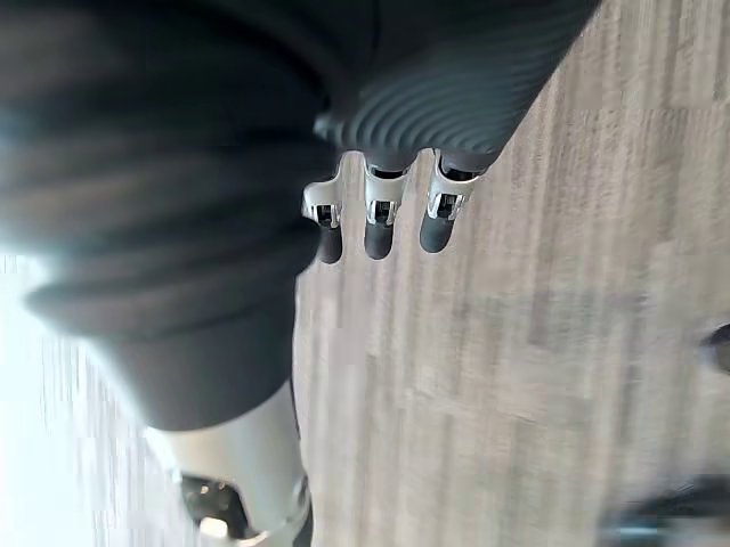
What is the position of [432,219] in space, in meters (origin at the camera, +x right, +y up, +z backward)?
(0.036, 0.032, -0.161)

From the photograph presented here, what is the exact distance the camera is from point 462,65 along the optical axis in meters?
0.07

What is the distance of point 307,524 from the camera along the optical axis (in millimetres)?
82

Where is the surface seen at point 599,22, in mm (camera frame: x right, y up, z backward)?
(349, 383, -489)

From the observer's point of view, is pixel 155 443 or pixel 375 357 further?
pixel 375 357

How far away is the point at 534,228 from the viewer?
1.775 feet

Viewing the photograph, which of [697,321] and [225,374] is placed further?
[697,321]

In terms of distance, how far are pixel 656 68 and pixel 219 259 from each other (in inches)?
25.78

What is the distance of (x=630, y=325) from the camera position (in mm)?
478

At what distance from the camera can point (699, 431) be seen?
1.437ft

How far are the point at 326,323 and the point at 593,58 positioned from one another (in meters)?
0.64

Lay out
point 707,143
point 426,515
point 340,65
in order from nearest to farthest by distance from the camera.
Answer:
point 340,65 < point 707,143 < point 426,515

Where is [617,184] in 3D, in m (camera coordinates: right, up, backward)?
(0.366, 0.147, -0.484)

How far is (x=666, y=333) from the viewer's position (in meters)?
0.46

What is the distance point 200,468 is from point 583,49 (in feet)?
2.24

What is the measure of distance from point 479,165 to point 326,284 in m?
0.65

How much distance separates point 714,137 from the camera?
42.8 cm

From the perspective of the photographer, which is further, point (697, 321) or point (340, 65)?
point (697, 321)

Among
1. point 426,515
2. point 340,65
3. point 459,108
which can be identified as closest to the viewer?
point 340,65

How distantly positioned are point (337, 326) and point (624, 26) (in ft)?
2.19

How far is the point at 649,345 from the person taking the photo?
18.37 inches

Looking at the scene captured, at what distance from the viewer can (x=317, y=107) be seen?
61 millimetres

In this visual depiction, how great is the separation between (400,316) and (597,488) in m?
0.39
